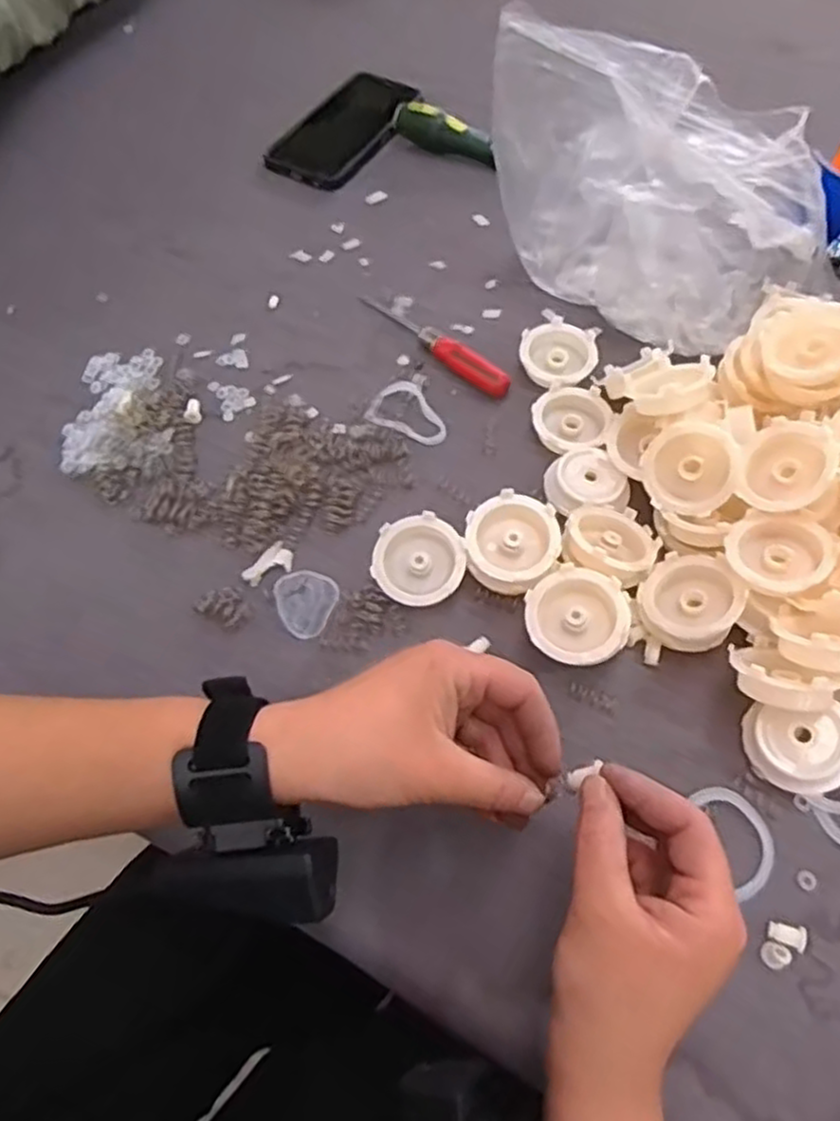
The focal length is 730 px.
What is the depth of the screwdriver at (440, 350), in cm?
53.2
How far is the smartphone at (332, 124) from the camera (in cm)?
65.9
